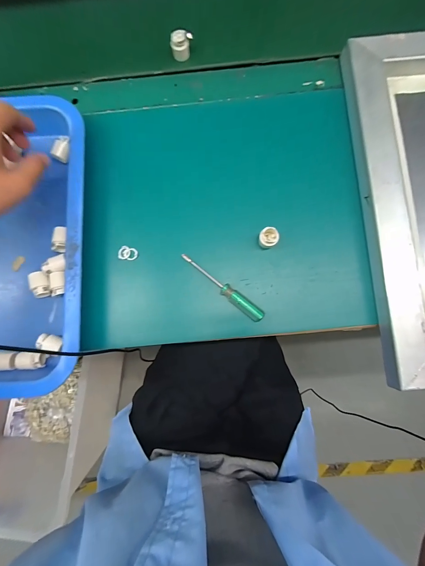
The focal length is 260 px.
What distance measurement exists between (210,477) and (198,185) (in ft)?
1.303

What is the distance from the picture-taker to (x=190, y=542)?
20.8 centimetres

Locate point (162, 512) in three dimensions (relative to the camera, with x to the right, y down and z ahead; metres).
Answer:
(-0.047, 0.217, 0.250)

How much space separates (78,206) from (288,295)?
308 mm

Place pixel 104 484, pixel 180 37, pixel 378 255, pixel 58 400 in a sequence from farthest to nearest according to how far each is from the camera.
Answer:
1. pixel 58 400
2. pixel 104 484
3. pixel 180 37
4. pixel 378 255

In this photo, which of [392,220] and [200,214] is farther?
[200,214]

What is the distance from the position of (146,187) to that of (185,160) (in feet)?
0.225

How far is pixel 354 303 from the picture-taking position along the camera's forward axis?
0.336m

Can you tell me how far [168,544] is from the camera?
20.5 cm

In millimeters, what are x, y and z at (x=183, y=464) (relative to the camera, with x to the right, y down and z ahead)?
(-34, 209, 304)

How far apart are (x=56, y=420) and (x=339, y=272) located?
98.1cm

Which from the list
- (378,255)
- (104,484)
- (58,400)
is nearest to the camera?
(378,255)

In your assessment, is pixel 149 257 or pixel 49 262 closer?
pixel 49 262

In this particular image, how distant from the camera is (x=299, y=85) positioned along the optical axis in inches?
13.69

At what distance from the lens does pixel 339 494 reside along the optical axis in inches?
34.26

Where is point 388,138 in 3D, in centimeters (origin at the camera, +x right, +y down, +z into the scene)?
(20.5, -16.9, 30.7)

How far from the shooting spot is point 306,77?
0.350 metres

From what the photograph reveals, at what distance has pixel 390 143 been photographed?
0.306 metres

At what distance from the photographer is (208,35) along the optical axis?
1.635ft

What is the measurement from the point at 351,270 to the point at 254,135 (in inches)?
8.60

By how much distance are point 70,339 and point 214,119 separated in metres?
0.328

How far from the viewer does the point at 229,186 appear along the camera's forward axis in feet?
1.267

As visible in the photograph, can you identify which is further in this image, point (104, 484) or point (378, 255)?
point (104, 484)
